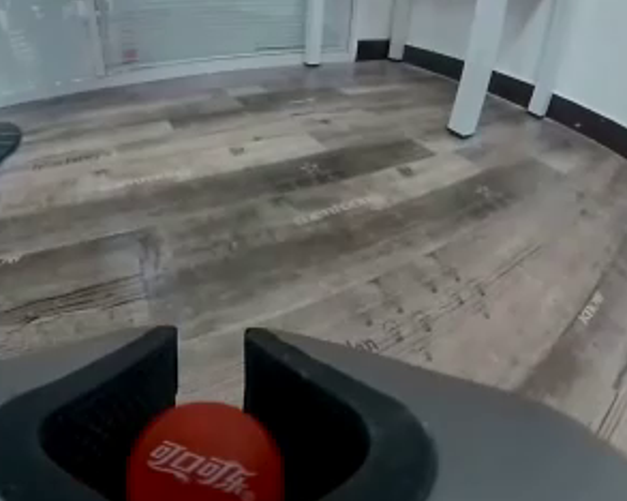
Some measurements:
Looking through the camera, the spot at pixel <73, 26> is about 660 mm away.
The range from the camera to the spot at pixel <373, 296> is 398 mm.
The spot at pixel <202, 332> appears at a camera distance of 324 mm.
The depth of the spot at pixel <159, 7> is 777 mm.
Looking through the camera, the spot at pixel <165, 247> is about 395 mm away.
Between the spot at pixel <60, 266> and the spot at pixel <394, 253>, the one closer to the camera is the spot at pixel <60, 266>.
